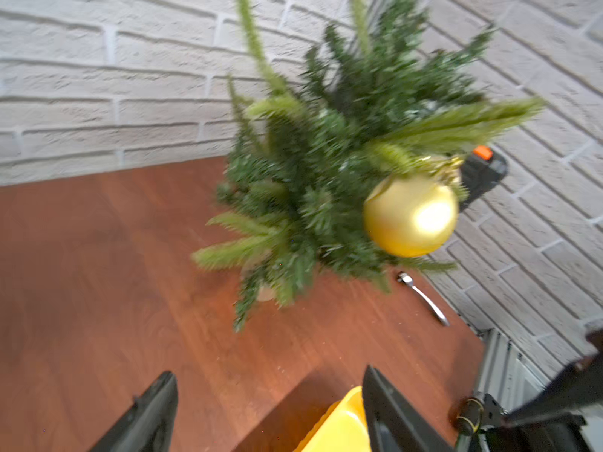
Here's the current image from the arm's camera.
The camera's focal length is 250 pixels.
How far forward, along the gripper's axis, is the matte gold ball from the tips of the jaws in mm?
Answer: In the pointing direction, the distance still to close between the jaws and the matte gold ball is 94 mm.
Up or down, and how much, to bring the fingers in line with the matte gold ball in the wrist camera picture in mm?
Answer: The up/down move of the end effector in its own frame that lines it up with the matte gold ball is 26 mm up.
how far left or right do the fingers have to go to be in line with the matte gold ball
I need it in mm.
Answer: The lateral shift required before the jaws line up with the matte gold ball is 92 mm to the right.
